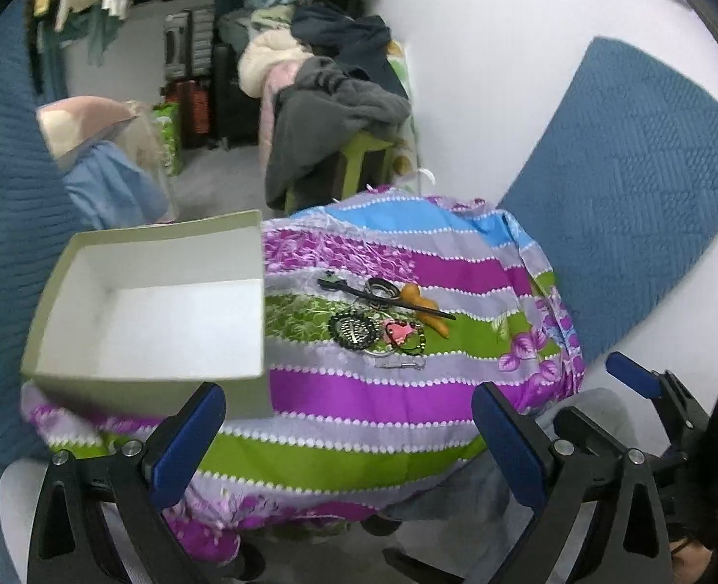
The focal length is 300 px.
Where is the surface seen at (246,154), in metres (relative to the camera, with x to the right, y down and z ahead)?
(-0.607, -0.747, 1.423)

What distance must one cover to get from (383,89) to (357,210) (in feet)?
1.666

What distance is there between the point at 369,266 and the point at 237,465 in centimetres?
30.7

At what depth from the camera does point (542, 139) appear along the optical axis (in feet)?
1.391

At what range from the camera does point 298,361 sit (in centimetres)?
30.8

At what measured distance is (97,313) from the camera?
27.8cm

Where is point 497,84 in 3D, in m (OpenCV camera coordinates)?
(0.328, -0.485, 0.521)

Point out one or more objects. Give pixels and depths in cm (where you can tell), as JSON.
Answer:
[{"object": "black beaded bracelet", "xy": [350, 330]}, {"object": "black hair stick", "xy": [384, 298], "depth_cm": 36.8}]

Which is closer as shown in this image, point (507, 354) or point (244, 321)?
point (244, 321)

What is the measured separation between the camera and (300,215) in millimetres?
470

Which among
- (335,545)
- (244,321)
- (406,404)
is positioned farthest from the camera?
(335,545)

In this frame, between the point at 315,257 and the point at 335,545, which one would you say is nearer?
the point at 315,257

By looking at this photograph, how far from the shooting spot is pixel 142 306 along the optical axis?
0.312m

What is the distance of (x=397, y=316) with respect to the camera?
0.384 m

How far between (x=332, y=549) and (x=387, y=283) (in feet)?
1.919

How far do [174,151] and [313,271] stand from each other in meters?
1.283

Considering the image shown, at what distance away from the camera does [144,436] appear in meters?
0.219

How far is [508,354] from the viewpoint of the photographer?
38.0 cm
